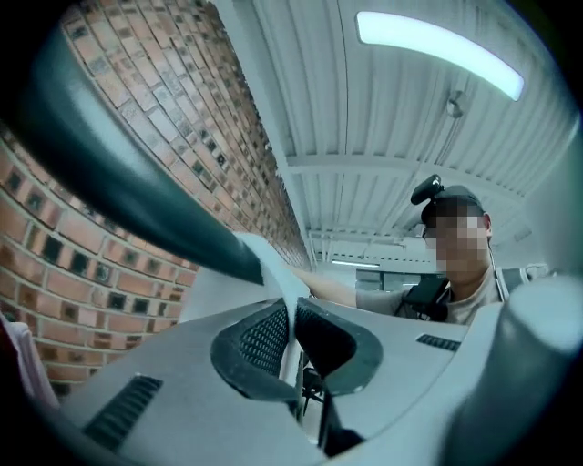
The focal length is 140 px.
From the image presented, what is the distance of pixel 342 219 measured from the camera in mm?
2405

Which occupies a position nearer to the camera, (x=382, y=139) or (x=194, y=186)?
(x=194, y=186)

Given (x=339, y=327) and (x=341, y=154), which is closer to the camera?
(x=339, y=327)

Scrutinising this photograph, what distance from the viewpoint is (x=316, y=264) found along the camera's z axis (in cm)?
411.1

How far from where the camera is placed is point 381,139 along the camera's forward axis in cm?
105.2

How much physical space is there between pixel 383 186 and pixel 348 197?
51.2 cm

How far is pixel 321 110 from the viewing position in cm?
96.5

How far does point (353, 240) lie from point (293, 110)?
2.350 metres

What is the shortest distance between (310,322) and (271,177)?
1053mm

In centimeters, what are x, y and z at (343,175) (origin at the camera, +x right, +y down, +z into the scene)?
(66.5, -70.7, 156.2)

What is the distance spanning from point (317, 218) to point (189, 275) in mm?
2342

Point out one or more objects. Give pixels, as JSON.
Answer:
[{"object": "rail", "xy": [138, 190]}]

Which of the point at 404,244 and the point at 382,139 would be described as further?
the point at 404,244

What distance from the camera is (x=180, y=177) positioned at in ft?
1.195

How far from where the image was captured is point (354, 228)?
8.241 feet

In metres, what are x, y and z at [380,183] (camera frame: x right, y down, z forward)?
(1.154, -0.627, 1.519)

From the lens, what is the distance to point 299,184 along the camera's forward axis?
186.2 cm

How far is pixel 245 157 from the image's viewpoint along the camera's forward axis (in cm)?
68.2
